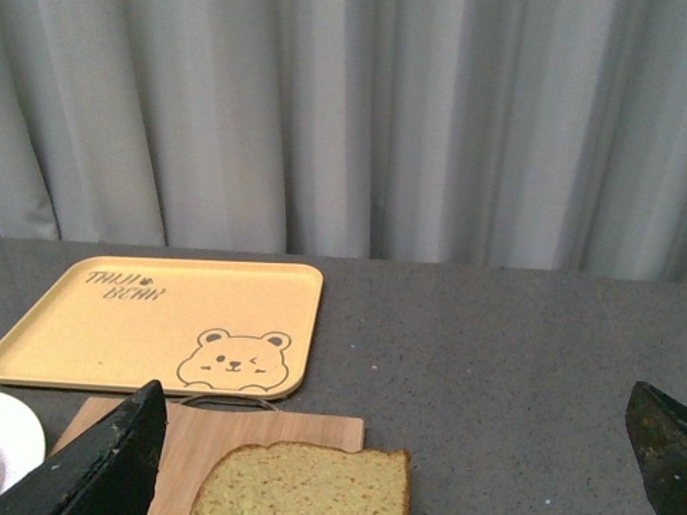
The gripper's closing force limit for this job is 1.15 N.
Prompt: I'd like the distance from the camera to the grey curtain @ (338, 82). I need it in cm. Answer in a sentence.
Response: The depth is 61.5cm.

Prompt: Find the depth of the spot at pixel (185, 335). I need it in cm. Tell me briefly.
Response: Close to 57.1cm.

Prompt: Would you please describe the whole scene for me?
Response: A dark grey speckled surface stands in front of a pale grey curtain, with the two dark gripper fingers showing at the left and right edges. On the left are a yellow tray with a bear drawing, a wooden board and part of a white round item. What looks like a slice of bread is at the bottom of the view, in front of the board.

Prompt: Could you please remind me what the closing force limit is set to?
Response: 1.15 N

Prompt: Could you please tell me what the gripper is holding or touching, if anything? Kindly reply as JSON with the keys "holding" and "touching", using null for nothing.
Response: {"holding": null, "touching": null}

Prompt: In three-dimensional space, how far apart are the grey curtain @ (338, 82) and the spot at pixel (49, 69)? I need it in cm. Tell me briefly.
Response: Around 33.0cm.

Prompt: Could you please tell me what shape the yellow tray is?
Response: Rectangular with rounded corners

